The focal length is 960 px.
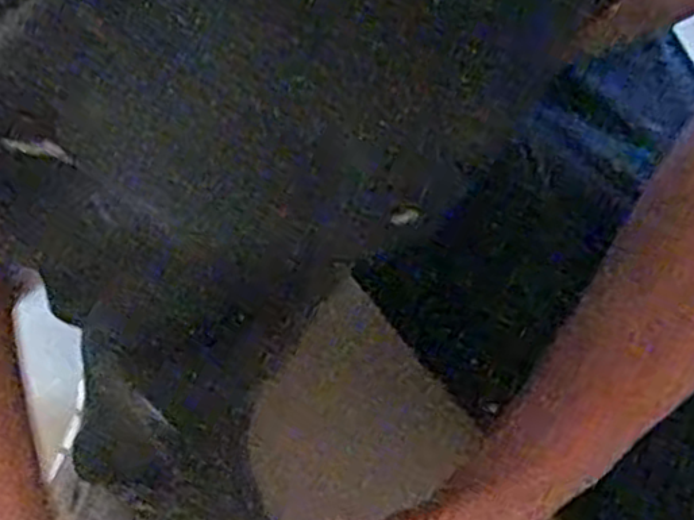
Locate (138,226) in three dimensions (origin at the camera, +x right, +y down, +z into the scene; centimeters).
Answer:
(-8.9, -1.5, 40.7)

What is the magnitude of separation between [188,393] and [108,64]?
14.1cm

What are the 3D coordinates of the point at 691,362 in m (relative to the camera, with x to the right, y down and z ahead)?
(0.131, 0.041, 0.390)

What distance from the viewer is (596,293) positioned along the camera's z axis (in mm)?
403

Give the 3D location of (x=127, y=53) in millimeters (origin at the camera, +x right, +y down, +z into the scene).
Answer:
(-89, -82, 392)

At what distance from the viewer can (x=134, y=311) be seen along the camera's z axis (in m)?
0.406

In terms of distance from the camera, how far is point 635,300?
39.9 cm

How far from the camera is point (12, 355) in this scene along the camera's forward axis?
1.226 feet

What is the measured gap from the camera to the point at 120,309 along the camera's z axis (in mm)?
403

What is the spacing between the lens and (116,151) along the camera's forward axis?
398mm

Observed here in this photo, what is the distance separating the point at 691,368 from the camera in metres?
0.389

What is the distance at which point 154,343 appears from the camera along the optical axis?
41.0cm

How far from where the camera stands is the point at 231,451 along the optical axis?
0.416m
